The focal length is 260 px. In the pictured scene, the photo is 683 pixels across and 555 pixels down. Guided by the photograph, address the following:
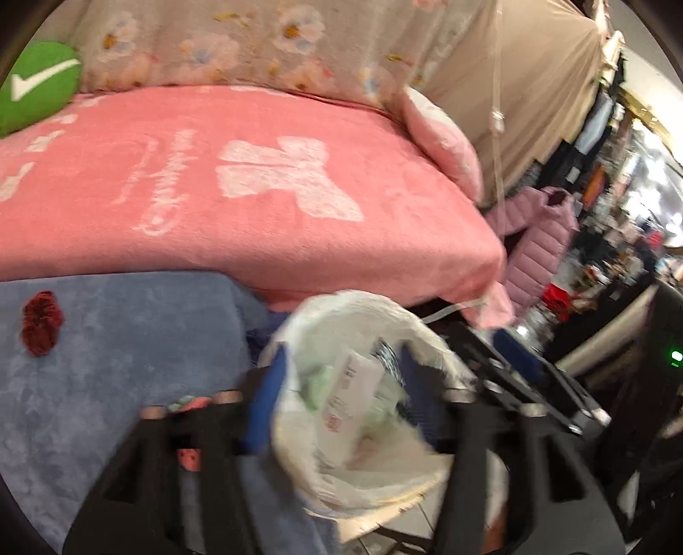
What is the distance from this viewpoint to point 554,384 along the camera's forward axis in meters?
0.126

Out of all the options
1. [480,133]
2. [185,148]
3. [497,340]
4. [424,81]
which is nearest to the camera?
[497,340]

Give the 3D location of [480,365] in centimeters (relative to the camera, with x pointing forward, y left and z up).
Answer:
(12.6, -7.8, -4.9)

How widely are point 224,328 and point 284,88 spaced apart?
0.815m

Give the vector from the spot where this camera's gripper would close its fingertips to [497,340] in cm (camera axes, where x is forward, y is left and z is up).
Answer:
(4.4, -12.1, -1.4)

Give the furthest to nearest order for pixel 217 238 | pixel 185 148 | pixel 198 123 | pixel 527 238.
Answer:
pixel 527 238 > pixel 198 123 > pixel 185 148 > pixel 217 238

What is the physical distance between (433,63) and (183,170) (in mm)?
922

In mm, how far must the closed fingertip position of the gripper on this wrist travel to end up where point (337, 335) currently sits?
236

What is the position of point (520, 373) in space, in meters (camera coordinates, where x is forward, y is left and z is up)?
(0.148, -0.129, -0.069)

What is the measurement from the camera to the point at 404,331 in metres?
0.350

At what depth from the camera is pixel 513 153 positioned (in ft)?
3.114

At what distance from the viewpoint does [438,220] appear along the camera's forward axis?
20.39 inches

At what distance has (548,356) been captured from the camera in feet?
4.985

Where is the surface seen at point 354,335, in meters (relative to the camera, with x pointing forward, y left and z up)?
(0.375, -0.018, -0.085)

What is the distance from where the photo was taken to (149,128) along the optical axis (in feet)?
1.154

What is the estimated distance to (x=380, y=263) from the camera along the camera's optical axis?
42.3cm

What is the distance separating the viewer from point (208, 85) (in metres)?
0.585

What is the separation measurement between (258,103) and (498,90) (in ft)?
3.255

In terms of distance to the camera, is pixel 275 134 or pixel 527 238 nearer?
pixel 275 134

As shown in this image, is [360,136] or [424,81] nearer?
[360,136]

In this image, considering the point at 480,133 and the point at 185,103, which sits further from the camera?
the point at 480,133

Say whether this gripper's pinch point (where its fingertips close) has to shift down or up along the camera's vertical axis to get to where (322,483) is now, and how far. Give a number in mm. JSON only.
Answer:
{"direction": "down", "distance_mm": 139}

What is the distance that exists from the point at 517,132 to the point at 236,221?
1270 millimetres

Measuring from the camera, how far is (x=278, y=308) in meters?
0.477

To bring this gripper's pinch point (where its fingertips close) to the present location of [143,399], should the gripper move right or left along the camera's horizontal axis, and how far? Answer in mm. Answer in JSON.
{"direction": "left", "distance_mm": 190}

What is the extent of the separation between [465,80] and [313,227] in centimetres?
96.8

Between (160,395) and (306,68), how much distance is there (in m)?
0.915
